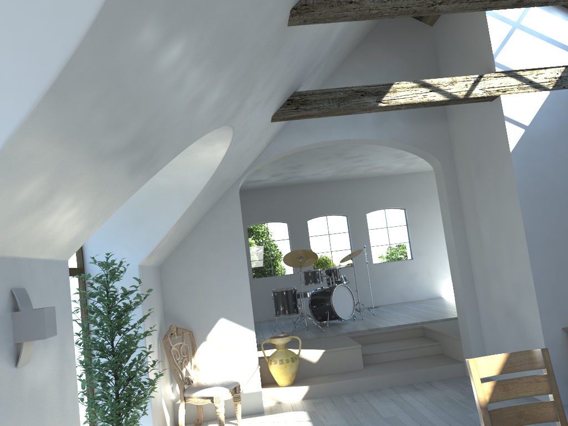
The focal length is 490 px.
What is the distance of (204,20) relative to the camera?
2.01 meters

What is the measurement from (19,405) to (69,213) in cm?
83

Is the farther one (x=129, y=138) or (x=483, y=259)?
(x=483, y=259)

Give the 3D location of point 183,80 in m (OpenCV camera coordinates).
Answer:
(-0.47, -0.61, 2.28)

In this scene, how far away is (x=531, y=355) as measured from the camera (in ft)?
9.00

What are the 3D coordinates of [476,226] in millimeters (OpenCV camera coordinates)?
(2287, 162, 5852)

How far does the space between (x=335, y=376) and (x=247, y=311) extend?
152cm

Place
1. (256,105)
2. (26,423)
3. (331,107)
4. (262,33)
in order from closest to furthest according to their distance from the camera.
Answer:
(26,423) < (262,33) < (256,105) < (331,107)

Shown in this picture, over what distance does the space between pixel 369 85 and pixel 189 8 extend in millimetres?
3373

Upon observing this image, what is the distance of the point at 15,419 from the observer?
1.98 m

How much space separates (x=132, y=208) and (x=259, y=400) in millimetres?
2736

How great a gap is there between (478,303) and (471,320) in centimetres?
23

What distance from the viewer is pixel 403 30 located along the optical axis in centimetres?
639

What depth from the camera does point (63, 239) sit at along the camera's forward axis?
8.10 ft

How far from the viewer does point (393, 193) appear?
37.6 feet

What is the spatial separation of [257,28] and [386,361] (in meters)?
5.45

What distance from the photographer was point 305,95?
488 cm

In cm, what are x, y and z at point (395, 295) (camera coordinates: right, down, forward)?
(254, 187, 1117)

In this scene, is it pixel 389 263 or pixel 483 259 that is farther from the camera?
pixel 389 263

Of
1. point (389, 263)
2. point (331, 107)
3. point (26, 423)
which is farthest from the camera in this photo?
point (389, 263)

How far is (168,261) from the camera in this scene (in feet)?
19.0

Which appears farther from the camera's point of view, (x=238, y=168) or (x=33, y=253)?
(x=238, y=168)

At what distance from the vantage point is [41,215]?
206 cm
